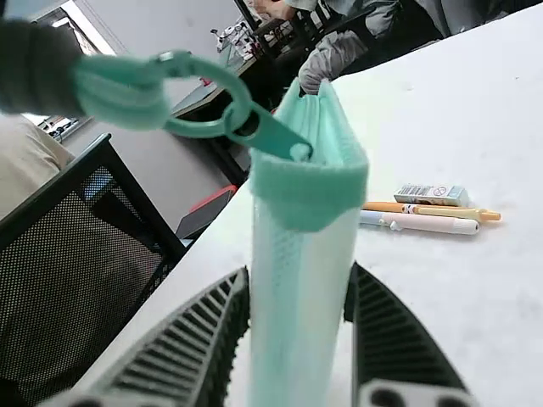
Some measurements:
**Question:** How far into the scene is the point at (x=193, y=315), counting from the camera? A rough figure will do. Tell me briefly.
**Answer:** Maybe 10 centimetres.

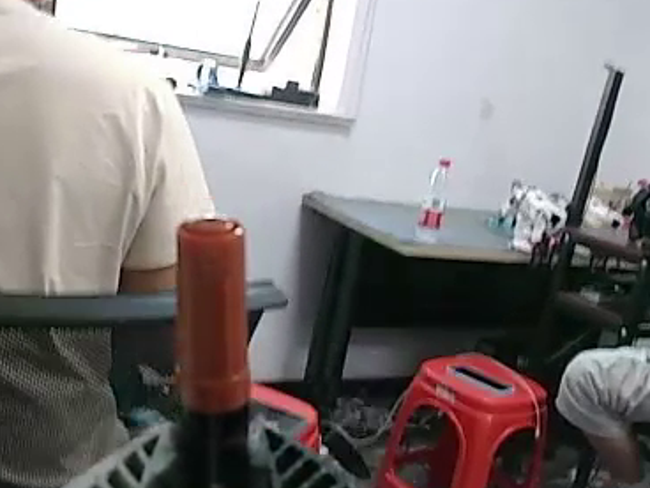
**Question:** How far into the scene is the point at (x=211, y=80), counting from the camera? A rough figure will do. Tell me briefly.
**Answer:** Maybe 231 centimetres.

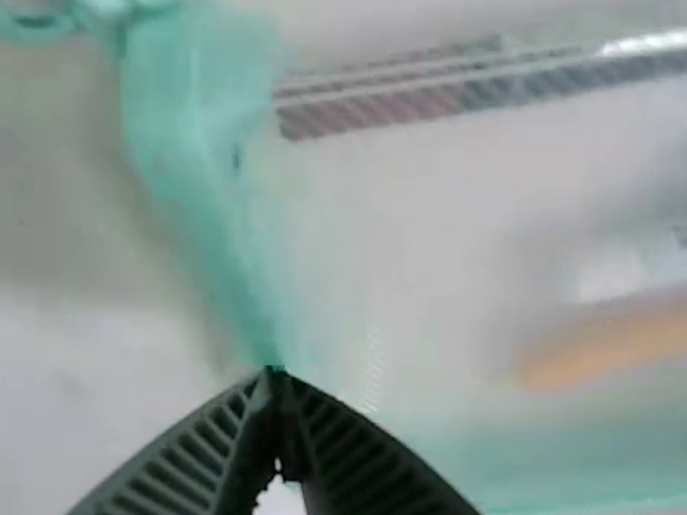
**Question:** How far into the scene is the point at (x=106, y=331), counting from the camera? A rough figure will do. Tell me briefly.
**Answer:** Maybe 15 centimetres.

